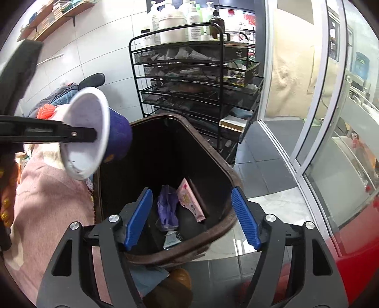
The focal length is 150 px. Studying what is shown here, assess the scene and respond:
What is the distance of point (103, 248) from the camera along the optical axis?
0.05 metres

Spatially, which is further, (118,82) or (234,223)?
(118,82)

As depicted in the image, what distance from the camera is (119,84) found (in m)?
1.11

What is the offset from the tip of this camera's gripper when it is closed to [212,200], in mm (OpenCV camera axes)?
(41, 63, 159)

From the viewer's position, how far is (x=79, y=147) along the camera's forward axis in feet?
0.43

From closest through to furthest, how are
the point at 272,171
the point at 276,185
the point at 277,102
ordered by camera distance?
1. the point at 276,185
2. the point at 272,171
3. the point at 277,102

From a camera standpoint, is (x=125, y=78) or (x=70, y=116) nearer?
(x=70, y=116)

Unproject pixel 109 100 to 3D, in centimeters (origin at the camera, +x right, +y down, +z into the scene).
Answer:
(-80.8, -52.1, 120.2)

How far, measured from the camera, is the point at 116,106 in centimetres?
125.7

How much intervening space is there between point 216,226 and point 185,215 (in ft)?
0.98

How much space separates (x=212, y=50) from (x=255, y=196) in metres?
0.83

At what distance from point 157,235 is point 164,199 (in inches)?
4.65

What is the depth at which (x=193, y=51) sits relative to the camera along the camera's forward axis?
0.42m

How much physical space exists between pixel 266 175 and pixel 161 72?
36.84 inches

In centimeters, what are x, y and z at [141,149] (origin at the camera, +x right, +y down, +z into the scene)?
(-13.2, -0.9, 36.9)

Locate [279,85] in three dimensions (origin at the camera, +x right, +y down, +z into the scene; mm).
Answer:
(896, -695, 1184)

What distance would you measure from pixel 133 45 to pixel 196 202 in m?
1.26

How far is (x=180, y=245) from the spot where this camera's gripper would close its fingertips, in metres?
0.06

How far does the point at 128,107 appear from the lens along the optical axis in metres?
1.29

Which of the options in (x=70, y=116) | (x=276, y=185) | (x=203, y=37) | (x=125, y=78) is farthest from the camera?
(x=125, y=78)

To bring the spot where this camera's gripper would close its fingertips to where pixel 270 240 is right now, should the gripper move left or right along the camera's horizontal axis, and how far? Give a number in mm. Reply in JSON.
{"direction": "right", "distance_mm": 37}

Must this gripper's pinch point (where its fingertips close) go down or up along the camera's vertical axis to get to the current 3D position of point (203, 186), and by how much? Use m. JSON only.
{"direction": "down", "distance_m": 0.037}

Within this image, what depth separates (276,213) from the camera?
732 mm

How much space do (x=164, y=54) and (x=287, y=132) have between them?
139.0 cm

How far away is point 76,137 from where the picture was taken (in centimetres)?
12.2

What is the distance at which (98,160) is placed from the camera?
0.10 m

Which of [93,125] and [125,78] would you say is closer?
[93,125]
